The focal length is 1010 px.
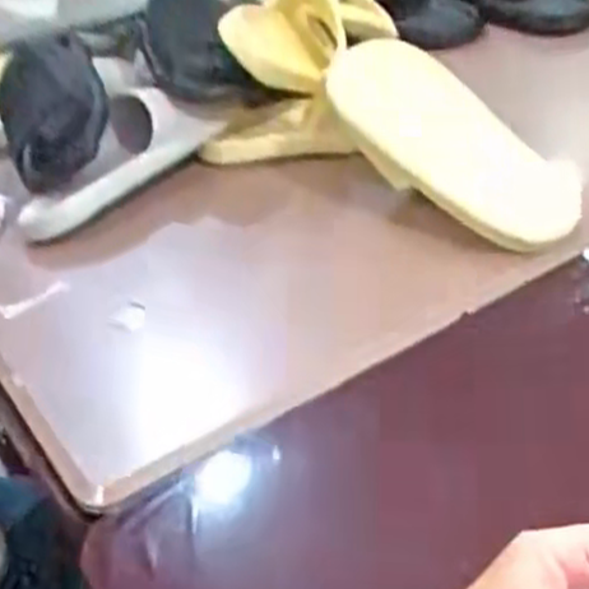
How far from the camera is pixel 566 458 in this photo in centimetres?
76.8

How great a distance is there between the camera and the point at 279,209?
883mm

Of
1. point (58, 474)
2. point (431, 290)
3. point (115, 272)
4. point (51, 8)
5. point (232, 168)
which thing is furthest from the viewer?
point (51, 8)

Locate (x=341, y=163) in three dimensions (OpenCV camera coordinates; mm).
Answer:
(42, -117, 905)

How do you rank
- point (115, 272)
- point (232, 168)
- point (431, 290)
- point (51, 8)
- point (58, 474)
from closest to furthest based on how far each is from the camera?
point (58, 474), point (431, 290), point (115, 272), point (232, 168), point (51, 8)

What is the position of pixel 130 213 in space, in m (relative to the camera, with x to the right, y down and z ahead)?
(-0.146, -0.072, 0.910)

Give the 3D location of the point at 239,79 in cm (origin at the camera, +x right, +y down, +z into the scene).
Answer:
(-5.1, -19.7, 93.2)

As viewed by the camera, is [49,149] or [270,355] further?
[49,149]

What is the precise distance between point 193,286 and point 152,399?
0.389 feet

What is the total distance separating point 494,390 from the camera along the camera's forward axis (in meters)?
0.751

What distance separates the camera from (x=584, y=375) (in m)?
0.736

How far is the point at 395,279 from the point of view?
78.7cm

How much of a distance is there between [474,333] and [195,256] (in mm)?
247

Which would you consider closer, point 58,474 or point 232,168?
point 58,474

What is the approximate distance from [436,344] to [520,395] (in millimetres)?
76

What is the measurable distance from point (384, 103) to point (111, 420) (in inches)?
15.25

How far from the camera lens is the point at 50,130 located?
969mm

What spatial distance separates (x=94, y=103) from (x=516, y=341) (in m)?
0.438

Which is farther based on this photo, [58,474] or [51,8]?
[51,8]

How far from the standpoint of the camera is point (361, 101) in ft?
3.210

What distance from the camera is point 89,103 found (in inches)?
36.38

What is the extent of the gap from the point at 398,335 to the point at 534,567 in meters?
0.366

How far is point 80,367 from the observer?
89.5 cm
